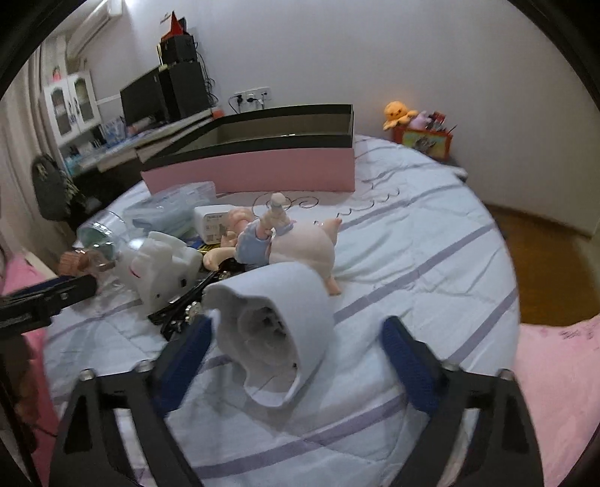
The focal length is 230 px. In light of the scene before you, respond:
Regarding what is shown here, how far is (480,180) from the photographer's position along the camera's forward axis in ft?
3.751

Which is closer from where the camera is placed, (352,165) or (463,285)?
(463,285)

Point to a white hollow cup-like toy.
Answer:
[279,326]

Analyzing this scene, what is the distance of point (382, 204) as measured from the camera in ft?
0.632

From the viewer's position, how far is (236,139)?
414 mm

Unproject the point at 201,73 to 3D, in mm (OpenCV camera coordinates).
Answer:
(-580, -1140, 1007)

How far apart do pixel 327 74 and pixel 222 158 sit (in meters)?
1.234

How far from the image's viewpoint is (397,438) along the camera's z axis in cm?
6.9

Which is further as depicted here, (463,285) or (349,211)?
(349,211)

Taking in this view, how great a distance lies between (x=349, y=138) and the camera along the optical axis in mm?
183

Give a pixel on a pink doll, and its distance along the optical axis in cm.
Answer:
(296,247), 12.6 cm

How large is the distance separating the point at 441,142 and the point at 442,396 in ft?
4.270

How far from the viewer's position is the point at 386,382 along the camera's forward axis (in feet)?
0.297

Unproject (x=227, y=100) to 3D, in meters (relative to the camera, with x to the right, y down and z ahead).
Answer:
(-0.441, -1.017, 1.210)

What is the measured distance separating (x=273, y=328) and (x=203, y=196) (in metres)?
0.151

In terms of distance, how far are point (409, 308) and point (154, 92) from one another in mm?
1802

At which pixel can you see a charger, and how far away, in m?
(214, 223), 0.154 m

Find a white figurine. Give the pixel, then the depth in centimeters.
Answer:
(161,262), 12.1 centimeters

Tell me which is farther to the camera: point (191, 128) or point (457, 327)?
point (191, 128)

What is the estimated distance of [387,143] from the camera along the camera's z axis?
0.313m

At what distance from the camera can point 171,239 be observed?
0.138m
